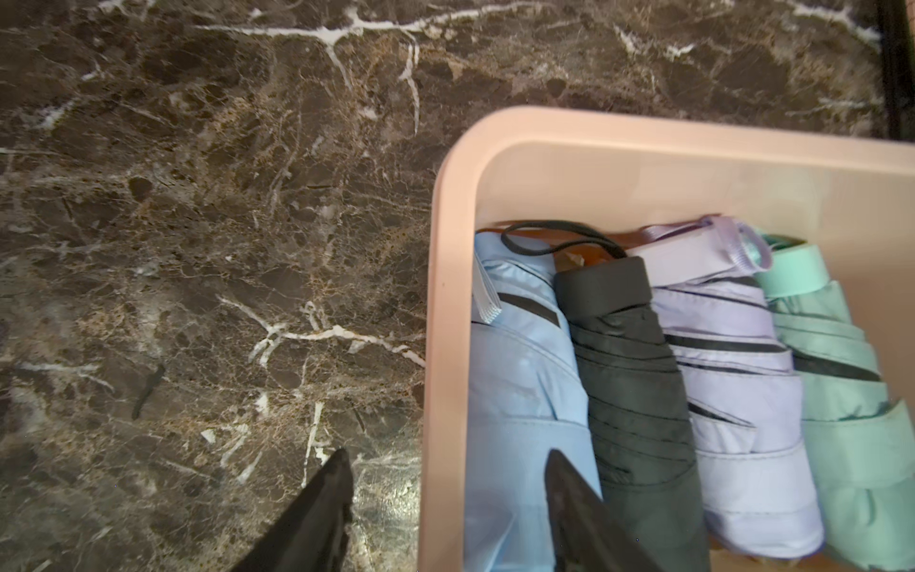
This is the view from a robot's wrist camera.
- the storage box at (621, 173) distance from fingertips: 119 mm.
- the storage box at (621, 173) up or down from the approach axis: Up.
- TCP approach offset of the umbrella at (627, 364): 59 mm.
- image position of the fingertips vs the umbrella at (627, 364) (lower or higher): Lower.
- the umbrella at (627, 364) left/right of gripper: Right.
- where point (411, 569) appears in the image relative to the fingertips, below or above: Below.
